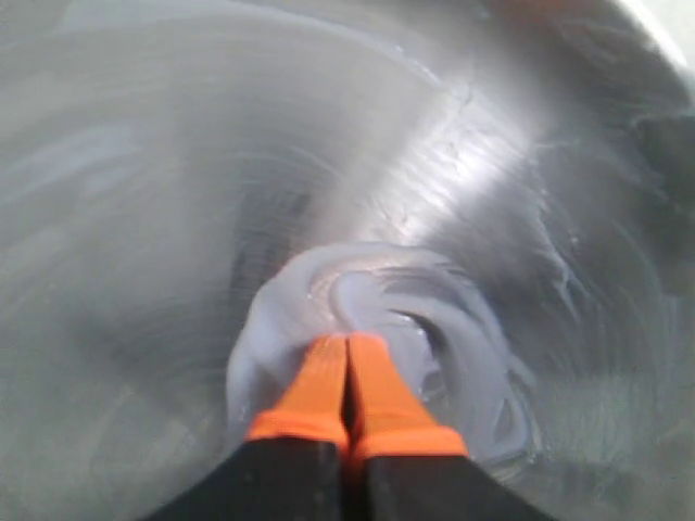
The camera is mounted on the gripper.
Which one is closer up, point <243, 455> or point <272, 262>? Answer: point <243, 455>
Point <121, 341>: less than 5.1 cm from camera? Return a boolean. Answer: false
What's the distance to point <171, 47> from the camera position (cm)? Answer: 10.1 cm
What's the as-the-crow-flies distance from point <121, 341> to point <243, 455> (cm)? Answer: 4.9 cm
distance camera point <644, 219>
(in cm) Answer: 12.3 cm
From where this photo was taken, how far away is point <146, 460> (cm)? Answer: 11.3 cm
Taking depth into account, what's the distance between point <321, 320> and point <171, 47> (cm)? Answer: 6.1 cm
